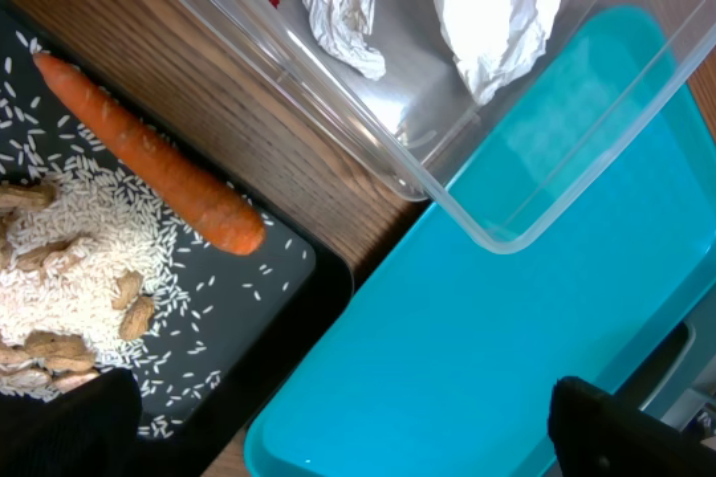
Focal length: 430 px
Q1. how far is the teal tray seen at [414, 398] off the gripper centerline, left or right?
A1. right by 0.054 meters

Q2. Tell me how much farther the gripper must advance to line up with the carrot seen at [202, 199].
A2. 0.128 meters

Q3. Do you know how far the fingertips are from the black tray seen at [263, 351]?
A3. 0.193 meters

